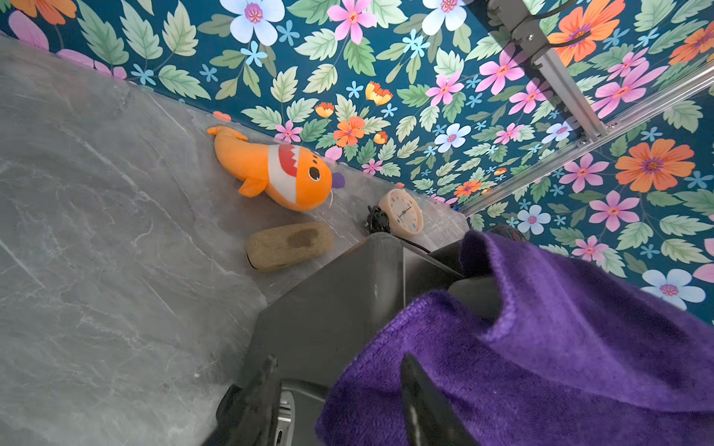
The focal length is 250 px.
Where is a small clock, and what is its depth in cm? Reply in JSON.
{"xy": [398, 203], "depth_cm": 64.1}
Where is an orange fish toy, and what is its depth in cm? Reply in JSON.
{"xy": [281, 169], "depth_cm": 39.7}
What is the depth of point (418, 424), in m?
0.07
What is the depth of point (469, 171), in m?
0.77
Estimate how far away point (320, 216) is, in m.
0.52
